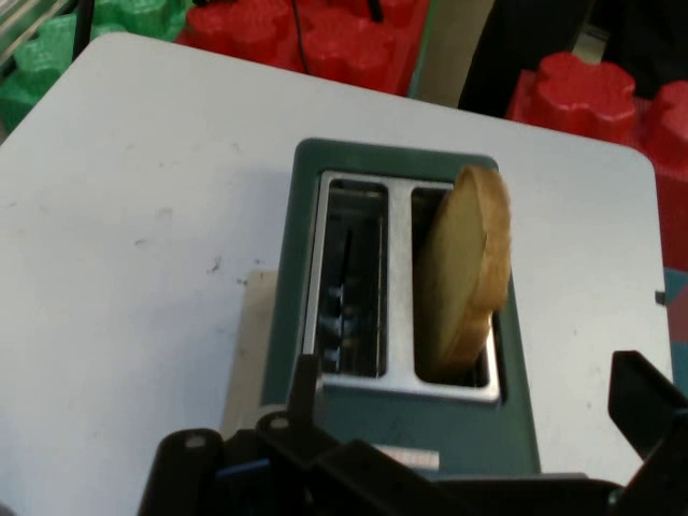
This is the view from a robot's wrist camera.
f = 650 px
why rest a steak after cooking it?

Resting lets the juices redistribute so less runs out when you cut it.

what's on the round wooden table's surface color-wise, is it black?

No, the tabletop is white.

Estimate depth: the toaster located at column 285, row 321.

Approx. 319 mm.

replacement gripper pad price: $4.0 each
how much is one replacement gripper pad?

$4.0

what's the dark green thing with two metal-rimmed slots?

It's a toaster.

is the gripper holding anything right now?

No, the gripper looks open and empty.

